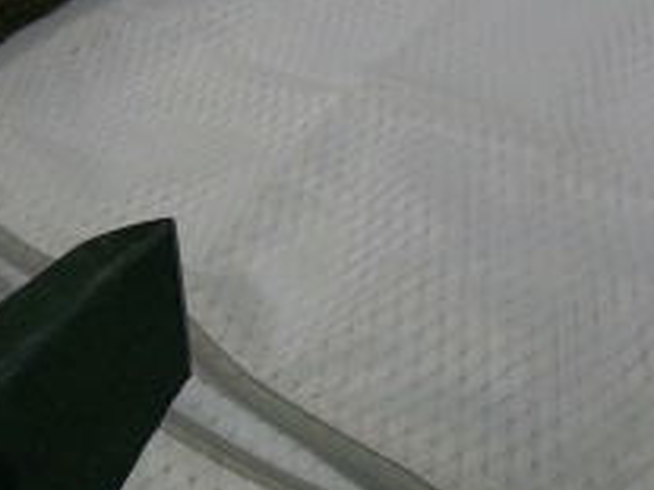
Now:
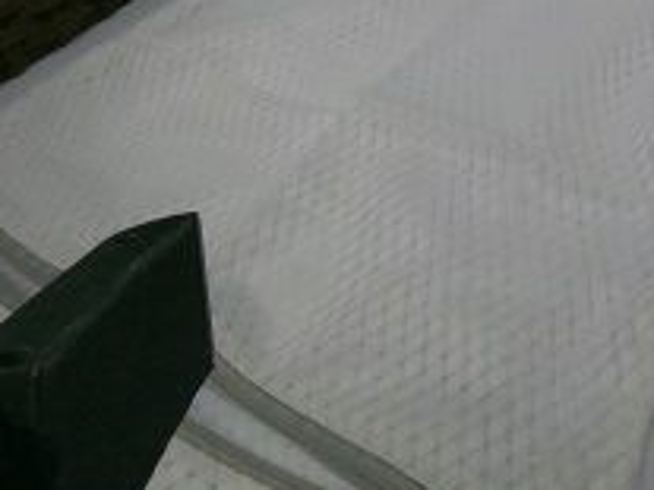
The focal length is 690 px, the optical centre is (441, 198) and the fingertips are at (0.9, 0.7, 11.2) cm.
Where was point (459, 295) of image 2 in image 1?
[477, 288]
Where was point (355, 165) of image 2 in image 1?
[362, 147]
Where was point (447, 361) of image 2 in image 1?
[465, 359]
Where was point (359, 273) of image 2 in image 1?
[368, 263]
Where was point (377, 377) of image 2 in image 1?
[391, 375]
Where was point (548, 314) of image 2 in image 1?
[571, 309]
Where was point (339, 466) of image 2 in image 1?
[352, 471]
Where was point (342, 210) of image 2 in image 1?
[349, 194]
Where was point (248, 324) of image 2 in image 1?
[250, 316]
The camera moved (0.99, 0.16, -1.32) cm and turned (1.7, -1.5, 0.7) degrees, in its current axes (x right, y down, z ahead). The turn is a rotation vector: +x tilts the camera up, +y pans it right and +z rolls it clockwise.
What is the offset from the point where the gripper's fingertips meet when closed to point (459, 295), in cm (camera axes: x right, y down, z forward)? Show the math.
Same point in image 1: (477, 288)
Lens distortion: small
Without the rotation = (477, 288) rotated by (-1.7, 1.5, -0.7) degrees = (497, 309)
Parallax in x = 497 - 459 = 38 px
Pixels from centre = 497 - 441 = 56 px
Depth = (focal length * move right - pixels from centre * move ahead) / parallax = (690 * 0.99 - 56 * (-1.32)) / 38 = (683.1 - (-73.92)) / 38 = 757.02 / 38 = 19.9 cm
Right of the camera = (x - centre x) * depth / focal length = (459 - 441) * 19.9 / 690 = 0.5 cm
Down from the camera = (y - centre y) * depth / focal length = (295 - 198) * 19.9 / 690 = 2.8 cm
Offset = (right, down, depth) - fingertips = (0.5, 2.8, 19.9) - (0.9, 0.7, 11.2) = (-0.4, 2.1, 8.7) cm
Would the fingertips close on that exact spot? no
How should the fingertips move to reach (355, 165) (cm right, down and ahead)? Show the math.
Same point in image 1: (362, 147)
Lens distortion: small
Without the rotation = (362, 147) rotated by (-1.7, 1.5, -0.7) degrees = (380, 169)
Parallax in x = 380 - 355 = 25 px
Pixels from centre = 380 - 441 = -61 px
Depth = (focal length * move right - pixels from centre * move ahead) / parallax = (690 * 0.99 - (-61) * (-1.32)) / 25 = (683.1 - 80.52) / 25 = 602.58 / 25 = 24.1 cm
Right of the camera = (x - centre x) * depth / focal length = (355 - 441) * 24.1 / 690 = -3.0 cm
Down from the camera = (y - centre y) * depth / focal length = (165 - 198) * 24.1 / 690 = -1.2 cm
Offset = (right, down, depth) - fingertips = (-3.0, -1.2, 24.1) - (0.9, 0.7, 11.2) = (-3.9, -1.9, 12.9) cm
Would the fingertips close on that exact spot? no
